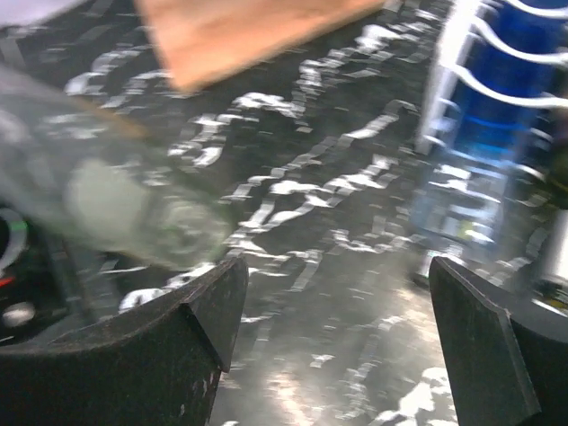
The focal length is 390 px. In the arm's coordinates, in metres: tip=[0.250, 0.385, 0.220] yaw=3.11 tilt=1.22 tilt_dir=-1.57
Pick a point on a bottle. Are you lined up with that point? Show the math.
Bottle: pixel (68, 161)
Going straight down, the gripper lands at: (356, 313)
Error right in the image ~ -0.150 m
Error up in the image ~ 0.066 m
Image right, in the arm's axes = (cos(yaw), sin(yaw)) = (cos(3.11), sin(3.11)) = (-1.000, 0.032)
Image up, in the arm's axes = (-sin(yaw), cos(yaw)) = (-0.032, -1.000)
Move = error right * image right + error up * image up = -0.150 * (-1.000, 0.032) + 0.066 * (-0.032, -1.000) = (0.148, -0.071) m
Goal = tip + move = (0.250, 0.385) + (0.148, -0.071) = (0.398, 0.314) m
Distance to move = sqrt(0.148**2 + (-0.071)**2) = 0.164 m
Lined up (within 0.02 m)? 0.164 >= 0.02, so no
